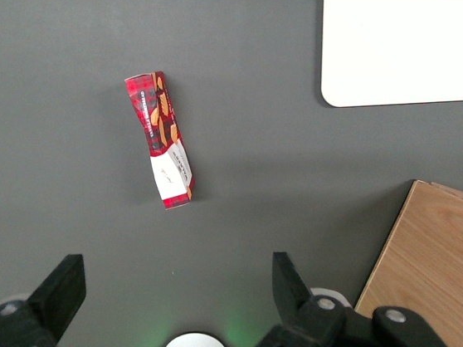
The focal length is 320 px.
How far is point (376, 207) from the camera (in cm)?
61.3
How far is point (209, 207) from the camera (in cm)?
61.7
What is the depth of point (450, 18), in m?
0.533
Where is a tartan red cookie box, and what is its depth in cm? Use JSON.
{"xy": [146, 89], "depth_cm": 46.8}
